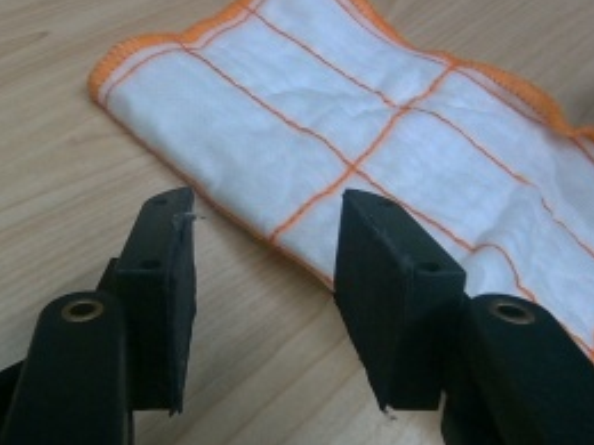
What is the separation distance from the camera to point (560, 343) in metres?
0.069

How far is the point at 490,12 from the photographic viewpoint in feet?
0.921

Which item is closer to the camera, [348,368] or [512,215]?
[348,368]

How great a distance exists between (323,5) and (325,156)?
8.9 cm

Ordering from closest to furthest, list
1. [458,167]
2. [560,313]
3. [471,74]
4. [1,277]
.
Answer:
[1,277]
[560,313]
[458,167]
[471,74]

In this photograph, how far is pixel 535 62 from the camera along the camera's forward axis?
0.262m

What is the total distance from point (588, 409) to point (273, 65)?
0.166m

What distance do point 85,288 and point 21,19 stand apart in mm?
130

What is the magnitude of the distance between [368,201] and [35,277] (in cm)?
9.8

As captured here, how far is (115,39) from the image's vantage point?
7.81 inches

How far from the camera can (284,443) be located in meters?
0.129

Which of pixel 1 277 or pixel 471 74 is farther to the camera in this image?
pixel 471 74

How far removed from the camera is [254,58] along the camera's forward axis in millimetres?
196

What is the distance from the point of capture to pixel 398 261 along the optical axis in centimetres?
8.0

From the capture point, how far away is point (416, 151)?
0.588ft

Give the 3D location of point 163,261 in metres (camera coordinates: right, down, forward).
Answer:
(-0.020, 0.006, 0.073)

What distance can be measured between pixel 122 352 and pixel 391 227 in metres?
0.050

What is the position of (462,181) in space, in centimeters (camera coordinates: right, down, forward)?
(5.5, -1.4, 17.7)

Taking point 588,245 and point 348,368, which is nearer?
point 348,368

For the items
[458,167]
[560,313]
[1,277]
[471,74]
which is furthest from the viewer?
[471,74]

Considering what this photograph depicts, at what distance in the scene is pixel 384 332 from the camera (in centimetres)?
8.4

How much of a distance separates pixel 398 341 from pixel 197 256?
8.7 cm

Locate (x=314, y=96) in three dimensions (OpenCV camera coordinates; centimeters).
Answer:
(0.6, -4.7, 18.7)
